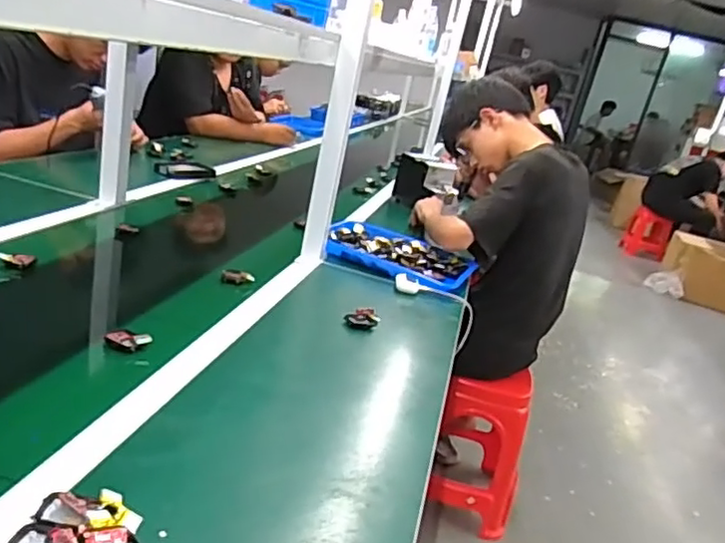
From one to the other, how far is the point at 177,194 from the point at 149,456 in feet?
3.02

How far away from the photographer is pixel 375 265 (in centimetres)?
125.0

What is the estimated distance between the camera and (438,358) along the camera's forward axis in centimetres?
97.9

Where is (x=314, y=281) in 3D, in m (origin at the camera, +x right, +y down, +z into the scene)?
(-0.085, 0.020, 1.153)

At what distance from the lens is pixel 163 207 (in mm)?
1373

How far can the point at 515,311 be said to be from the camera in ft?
5.08

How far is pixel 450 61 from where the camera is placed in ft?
8.55

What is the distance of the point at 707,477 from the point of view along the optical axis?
198.1cm

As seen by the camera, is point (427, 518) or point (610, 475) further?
point (610, 475)

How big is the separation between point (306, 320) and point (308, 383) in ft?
0.62

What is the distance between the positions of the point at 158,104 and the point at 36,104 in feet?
1.98

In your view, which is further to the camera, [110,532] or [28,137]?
[28,137]

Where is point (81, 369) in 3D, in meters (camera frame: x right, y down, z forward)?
(-0.325, 0.114, 0.739)

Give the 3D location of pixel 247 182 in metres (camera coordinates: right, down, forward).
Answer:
(-0.305, -0.233, 1.736)

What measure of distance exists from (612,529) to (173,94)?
6.262ft

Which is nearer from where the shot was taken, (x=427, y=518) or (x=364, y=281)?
(x=364, y=281)

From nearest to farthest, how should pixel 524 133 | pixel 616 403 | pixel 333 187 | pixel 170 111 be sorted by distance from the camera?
pixel 333 187
pixel 524 133
pixel 170 111
pixel 616 403

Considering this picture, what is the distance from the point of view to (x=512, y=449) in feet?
5.15

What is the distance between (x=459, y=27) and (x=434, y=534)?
1.83 m

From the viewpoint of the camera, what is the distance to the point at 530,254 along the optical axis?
4.884 ft

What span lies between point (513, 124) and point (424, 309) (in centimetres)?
62.6

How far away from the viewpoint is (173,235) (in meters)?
2.49

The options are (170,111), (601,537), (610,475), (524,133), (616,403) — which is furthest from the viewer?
(616,403)
